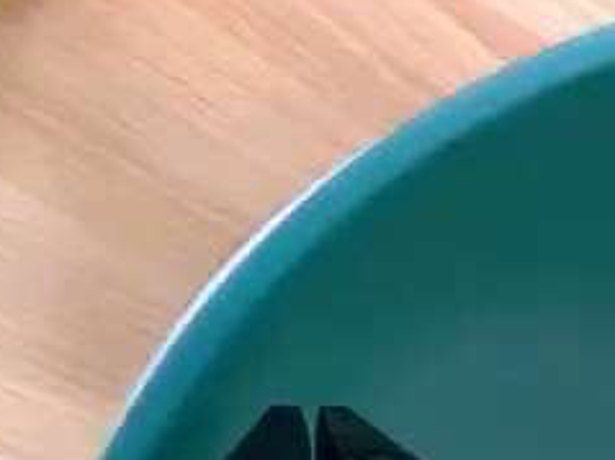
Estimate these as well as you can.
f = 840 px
The scene depth at the spot at pixel [194, 34] is 7.8 inches.
The camera's distance to the spot at pixel [124, 37] comes out to 7.8 inches.
From where the picture was taken, the spot at pixel [78, 142] is about 7.7 inches away.
